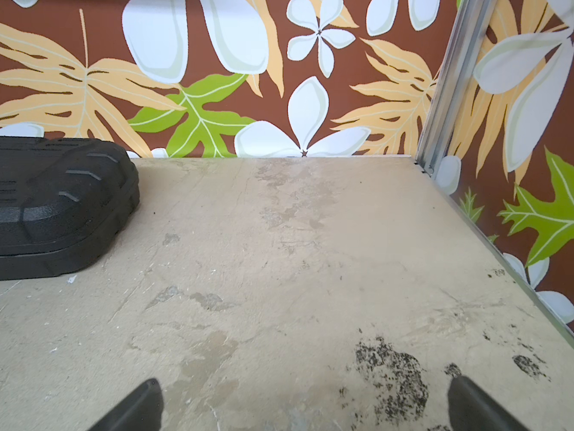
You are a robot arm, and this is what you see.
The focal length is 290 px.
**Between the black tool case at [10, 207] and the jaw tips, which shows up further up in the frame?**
the black tool case at [10, 207]

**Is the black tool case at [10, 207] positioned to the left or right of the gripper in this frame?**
left

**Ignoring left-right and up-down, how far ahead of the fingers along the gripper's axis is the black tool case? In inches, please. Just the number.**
5.4

